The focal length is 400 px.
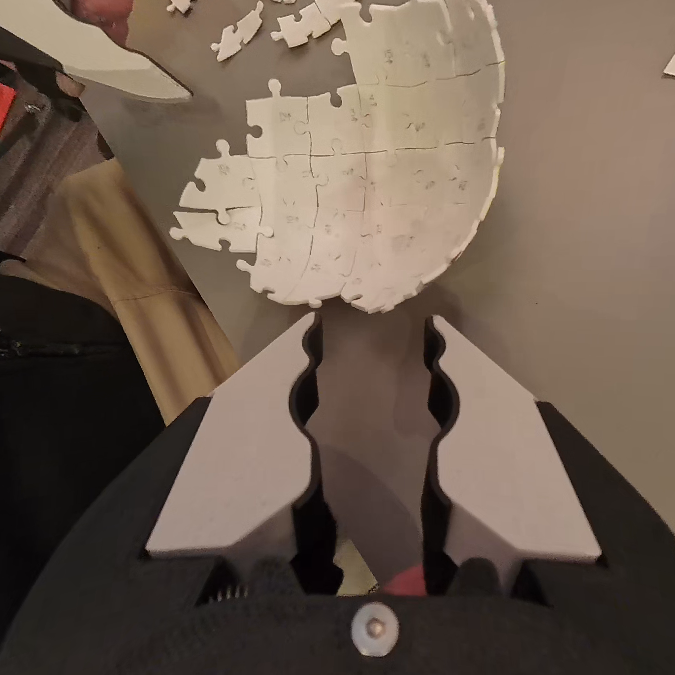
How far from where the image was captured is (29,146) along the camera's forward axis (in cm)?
231.0

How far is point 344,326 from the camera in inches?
7.95

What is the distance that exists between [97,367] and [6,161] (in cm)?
289.6

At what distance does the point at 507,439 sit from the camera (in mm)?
79

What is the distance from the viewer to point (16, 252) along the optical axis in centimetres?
217.5

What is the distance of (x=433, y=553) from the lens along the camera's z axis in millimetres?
156

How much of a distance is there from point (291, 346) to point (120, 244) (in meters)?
0.271

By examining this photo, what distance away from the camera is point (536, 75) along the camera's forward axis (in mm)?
175

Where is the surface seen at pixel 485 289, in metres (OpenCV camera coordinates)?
(0.065, -0.020, 0.168)

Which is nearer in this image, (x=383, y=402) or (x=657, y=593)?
(x=657, y=593)

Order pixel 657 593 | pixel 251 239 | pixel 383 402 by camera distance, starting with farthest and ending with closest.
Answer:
pixel 251 239 → pixel 383 402 → pixel 657 593

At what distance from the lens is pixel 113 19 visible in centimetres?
26.6

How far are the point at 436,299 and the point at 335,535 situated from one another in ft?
0.398

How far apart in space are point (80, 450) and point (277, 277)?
135 millimetres

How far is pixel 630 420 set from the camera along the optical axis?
0.427 ft

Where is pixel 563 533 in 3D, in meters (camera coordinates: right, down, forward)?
(0.037, 0.032, 0.060)

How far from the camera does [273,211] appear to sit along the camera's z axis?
0.209m

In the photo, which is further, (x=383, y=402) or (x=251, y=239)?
(x=251, y=239)

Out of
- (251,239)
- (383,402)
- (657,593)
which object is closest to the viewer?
(657,593)

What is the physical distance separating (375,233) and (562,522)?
15.9 centimetres

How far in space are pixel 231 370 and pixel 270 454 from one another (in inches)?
7.15

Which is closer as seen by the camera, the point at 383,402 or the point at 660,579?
the point at 660,579

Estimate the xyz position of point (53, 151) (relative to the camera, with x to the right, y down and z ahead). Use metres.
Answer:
(-1.391, -0.909, 2.160)
